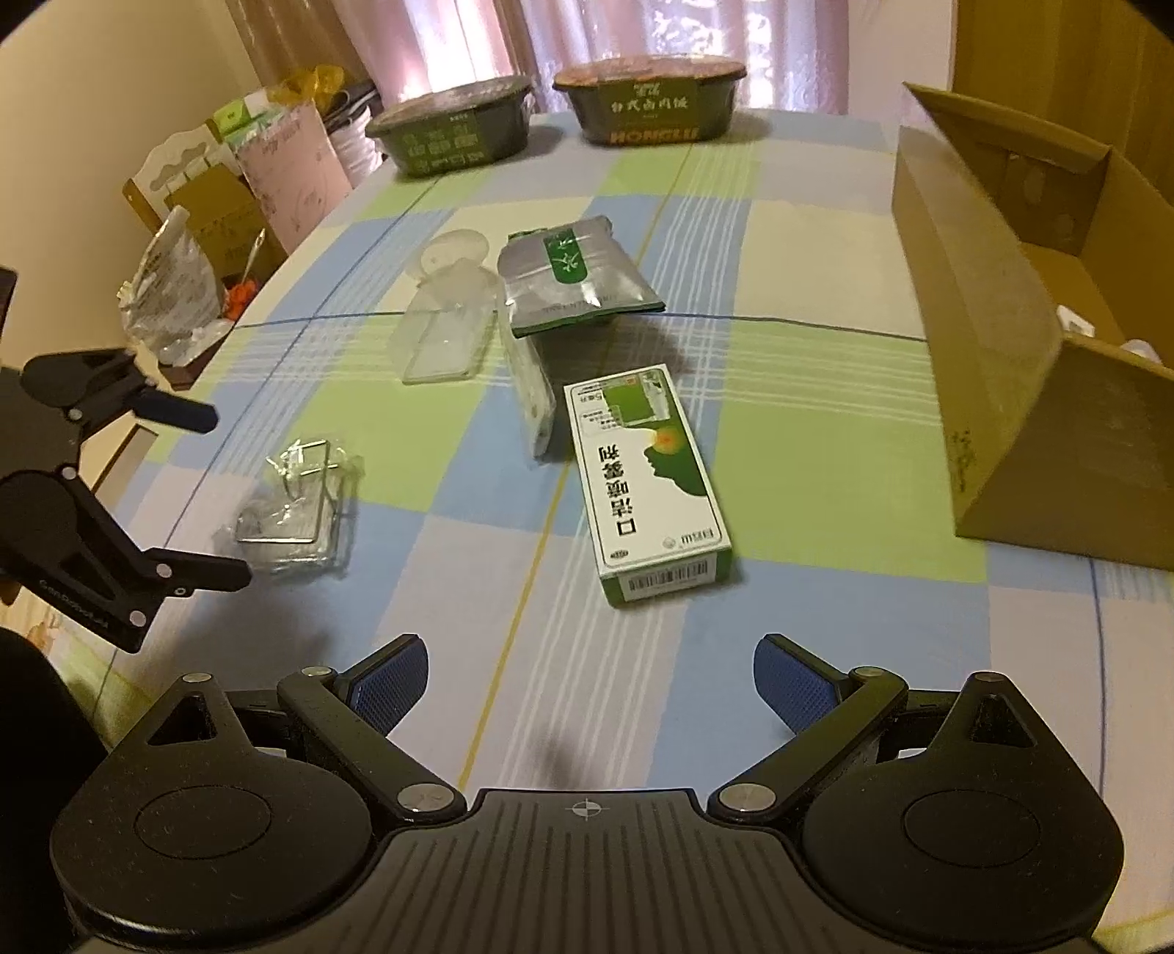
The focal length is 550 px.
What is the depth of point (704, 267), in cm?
36.8
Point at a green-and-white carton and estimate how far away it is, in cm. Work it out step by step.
Position in the image: (650, 478)
Edges: (584, 497), (705, 469)
Span in pixels = √((705 − 584)² + (497 − 469)²) = 124 px
Physical span ≈ 5.5 cm
Depth = focal length × physical span / span in pixels = 550 × 5.5 / 124 = 24.4 cm
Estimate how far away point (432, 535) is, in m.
0.281
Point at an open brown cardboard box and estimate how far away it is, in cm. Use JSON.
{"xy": [1028, 353], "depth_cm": 14.9}
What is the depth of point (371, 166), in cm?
129.8
